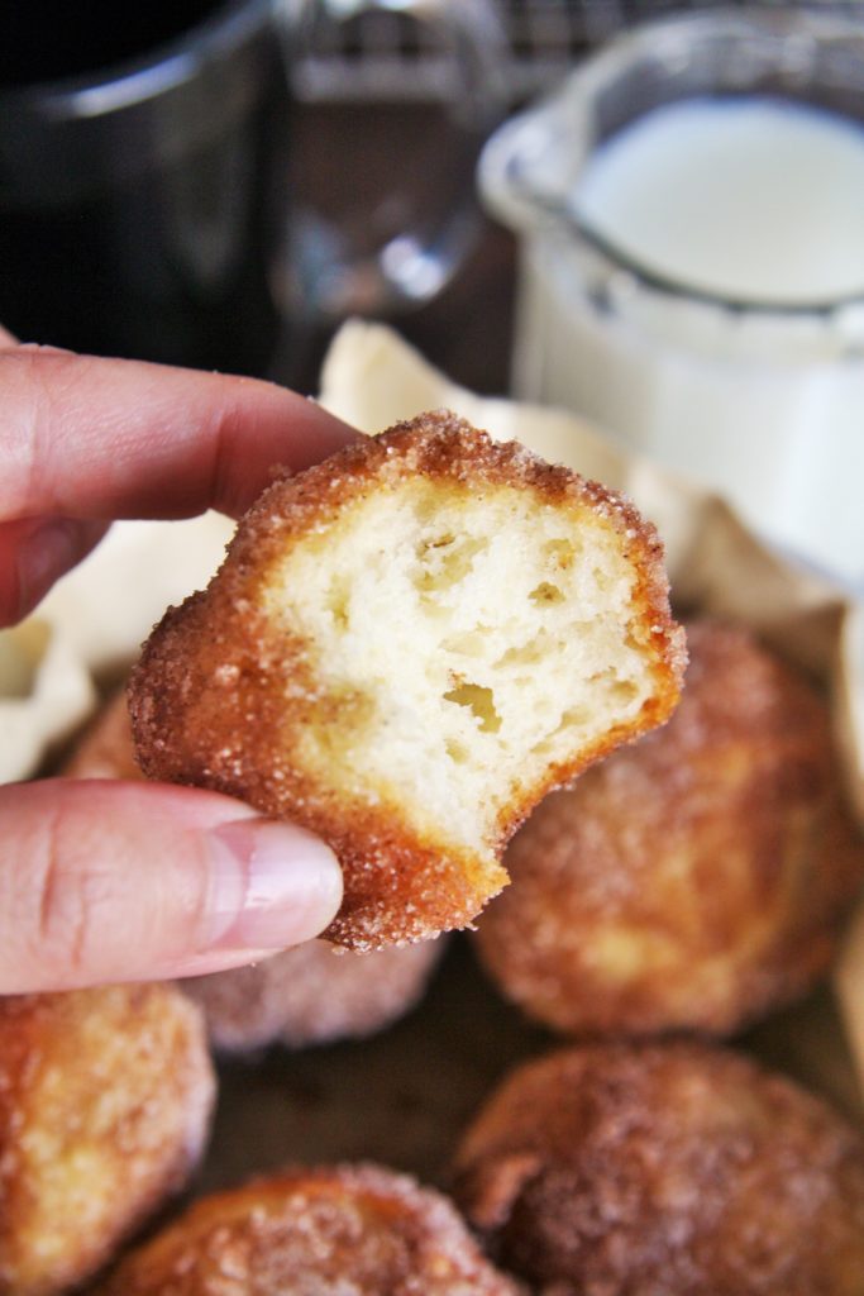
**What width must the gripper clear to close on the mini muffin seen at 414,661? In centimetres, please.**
4.4 centimetres.

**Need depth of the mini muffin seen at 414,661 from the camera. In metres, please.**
0.171 metres.

